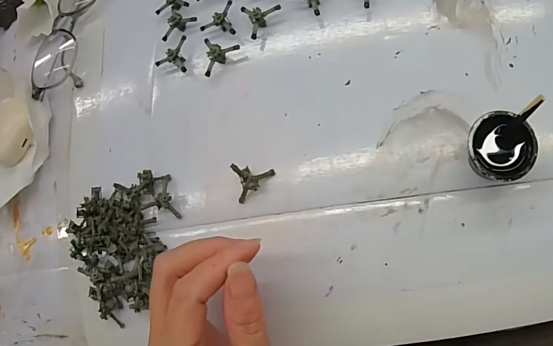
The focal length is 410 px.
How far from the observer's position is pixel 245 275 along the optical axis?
180 millimetres

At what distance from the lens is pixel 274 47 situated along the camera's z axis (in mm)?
272

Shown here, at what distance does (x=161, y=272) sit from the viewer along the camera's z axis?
7.39 inches

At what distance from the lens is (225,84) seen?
279 millimetres

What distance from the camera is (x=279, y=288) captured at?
0.246 metres

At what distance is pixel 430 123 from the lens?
232mm

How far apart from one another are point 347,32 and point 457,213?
136 millimetres

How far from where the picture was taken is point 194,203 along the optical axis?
27.1 cm

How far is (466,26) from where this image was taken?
0.235 m

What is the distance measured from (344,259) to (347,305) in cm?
2.8

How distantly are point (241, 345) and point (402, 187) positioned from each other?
12.8 cm

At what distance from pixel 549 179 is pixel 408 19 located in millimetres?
138

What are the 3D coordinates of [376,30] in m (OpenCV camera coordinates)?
(0.060, -0.094, 0.252)

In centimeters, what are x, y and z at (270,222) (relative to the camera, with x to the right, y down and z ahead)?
(-0.4, 3.0, 25.2)

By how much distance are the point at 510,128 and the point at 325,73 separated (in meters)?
0.120

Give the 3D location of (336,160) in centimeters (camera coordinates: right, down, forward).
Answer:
(3.6, -0.8, 24.5)

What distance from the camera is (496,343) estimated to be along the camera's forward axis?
0.341 meters
